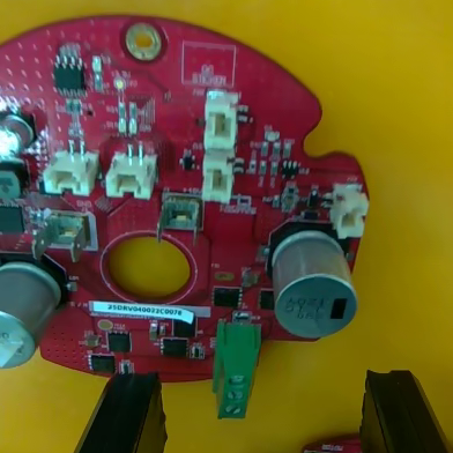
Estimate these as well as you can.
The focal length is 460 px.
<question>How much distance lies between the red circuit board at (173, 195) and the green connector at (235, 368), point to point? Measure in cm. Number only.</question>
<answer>4.2</answer>
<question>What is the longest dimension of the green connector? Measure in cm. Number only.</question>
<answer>2.4</answer>
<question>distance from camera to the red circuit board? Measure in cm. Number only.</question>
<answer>9.2</answer>
